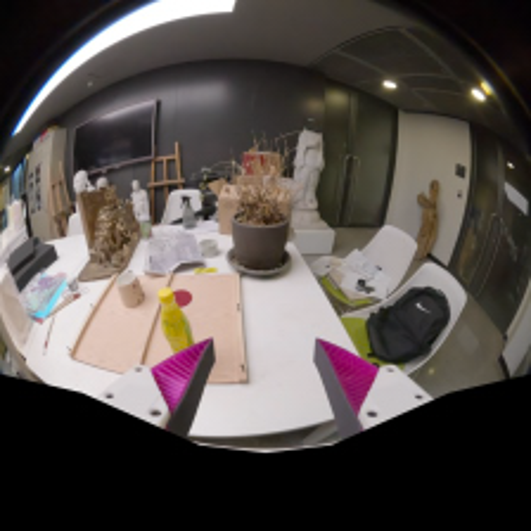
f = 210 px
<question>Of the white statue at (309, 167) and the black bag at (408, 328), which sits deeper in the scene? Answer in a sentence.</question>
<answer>The white statue, it's more distant.</answer>
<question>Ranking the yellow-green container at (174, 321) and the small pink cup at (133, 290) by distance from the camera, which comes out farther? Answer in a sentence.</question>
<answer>That's the small pink cup.</answer>
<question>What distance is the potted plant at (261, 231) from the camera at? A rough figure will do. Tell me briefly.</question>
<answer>Approximately 73 cm.</answer>
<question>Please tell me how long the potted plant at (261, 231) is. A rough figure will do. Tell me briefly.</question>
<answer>33 cm, roughly.</answer>
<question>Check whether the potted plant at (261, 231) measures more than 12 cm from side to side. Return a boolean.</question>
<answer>true</answer>
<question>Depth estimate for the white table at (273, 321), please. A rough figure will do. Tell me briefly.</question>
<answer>About 62 cm.</answer>
